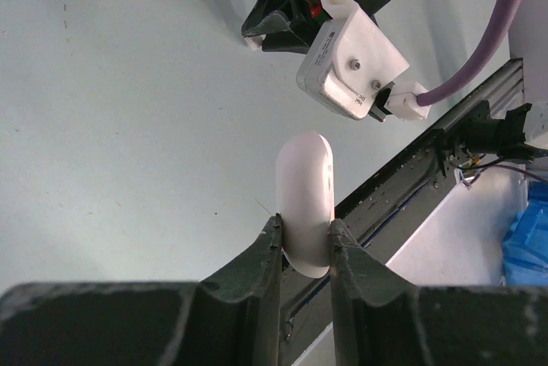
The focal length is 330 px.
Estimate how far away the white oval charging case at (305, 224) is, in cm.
14.2
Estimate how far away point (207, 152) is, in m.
0.305
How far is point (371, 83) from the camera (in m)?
0.179
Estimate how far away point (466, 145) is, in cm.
59.6
